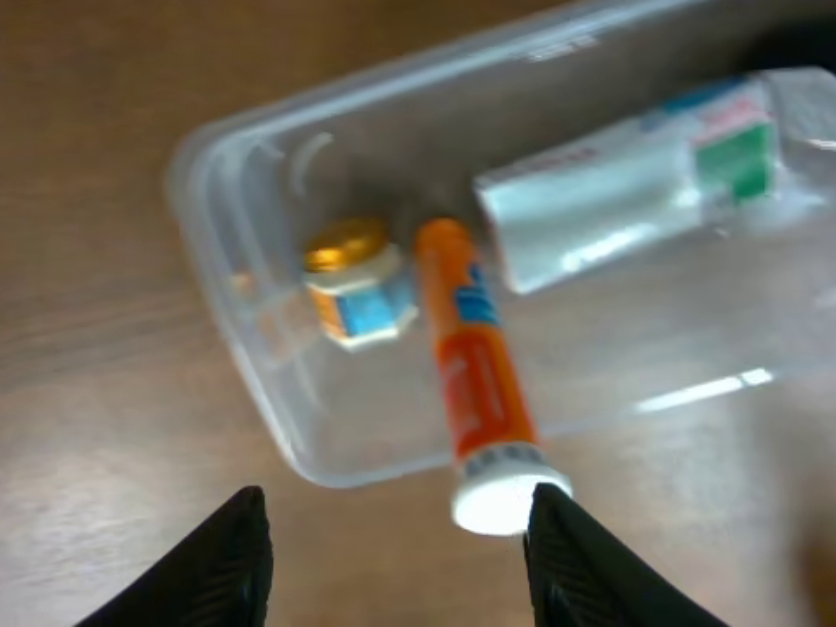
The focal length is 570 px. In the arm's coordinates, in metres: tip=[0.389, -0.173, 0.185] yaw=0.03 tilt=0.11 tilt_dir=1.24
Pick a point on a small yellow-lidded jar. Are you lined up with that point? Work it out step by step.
Small yellow-lidded jar: pixel (349, 286)
Where the gripper would land: (387, 269)
Gap right in the image ≈ -0.016 m
Gap up in the image ≈ -0.007 m
Image right, in the arm's axes = (cos(yaw), sin(yaw)) = (cos(0.03), sin(0.03)) = (1.000, 0.030)
Image up, in the arm's axes = (-sin(yaw), cos(yaw)) = (-0.030, 1.000)
Move = gap right × image right + gap up × image up = -0.016 × (1.000, 0.030) + (-0.007) × (-0.030, 1.000) = (-0.016, -0.007) m
Target = tip + move = (0.389, -0.173) + (-0.016, -0.007) = (0.373, -0.180) m
Distance to move = √((-0.016)² + (-0.007)²) = 0.017 m
Lined up (within 0.02 m)? 0.017 < 0.02, so yes
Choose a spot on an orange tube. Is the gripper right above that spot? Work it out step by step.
Orange tube: pixel (476, 364)
Where the gripper would land: (387, 269)
Gap right in the image ≈ 0.029 m
Gap up in the image ≈ -0.018 m
Image right, in the arm's axes = (cos(yaw), sin(yaw)) = (cos(0.03), sin(0.03)) = (1.000, 0.030)
Image up, in the arm's axes = (-sin(yaw), cos(yaw)) = (-0.030, 1.000)
Move = gap right × image right + gap up × image up = 0.029 × (1.000, 0.030) + (-0.018) × (-0.030, 1.000) = (0.030, -0.017) m
Target = tip + move = (0.389, -0.173) + (0.030, -0.017) = (0.419, -0.190) m
Distance to move = √(0.030² + (-0.017)²) = 0.034 m
Lined up (within 0.02 m)? 0.034 ≥ 0.02, so no
